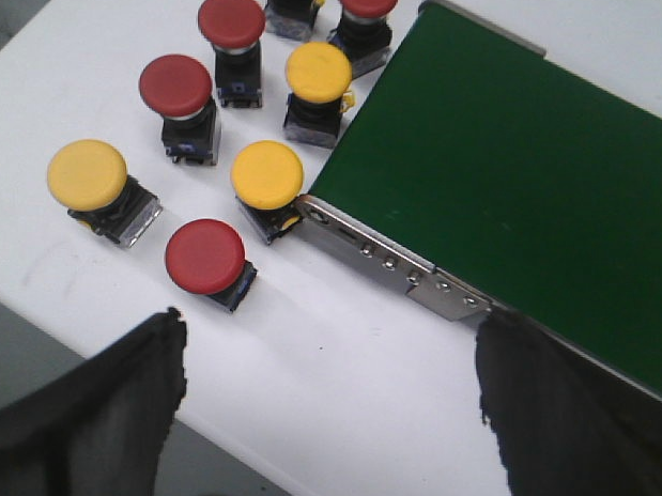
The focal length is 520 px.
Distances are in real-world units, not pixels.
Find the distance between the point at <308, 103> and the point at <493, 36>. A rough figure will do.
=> Roughly 118 millimeters.
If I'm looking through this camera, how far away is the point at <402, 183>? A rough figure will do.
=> Roughly 282 millimeters.
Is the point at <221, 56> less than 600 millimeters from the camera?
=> yes
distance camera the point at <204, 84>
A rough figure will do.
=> That's 283 millimeters.
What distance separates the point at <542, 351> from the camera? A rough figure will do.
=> Depth: 95 millimeters.
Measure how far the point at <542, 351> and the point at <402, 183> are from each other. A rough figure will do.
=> 195 millimeters
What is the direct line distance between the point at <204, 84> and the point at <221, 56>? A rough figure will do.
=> It comes to 42 millimeters.
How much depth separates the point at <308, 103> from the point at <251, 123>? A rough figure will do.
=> Roughly 55 millimeters farther from the camera.
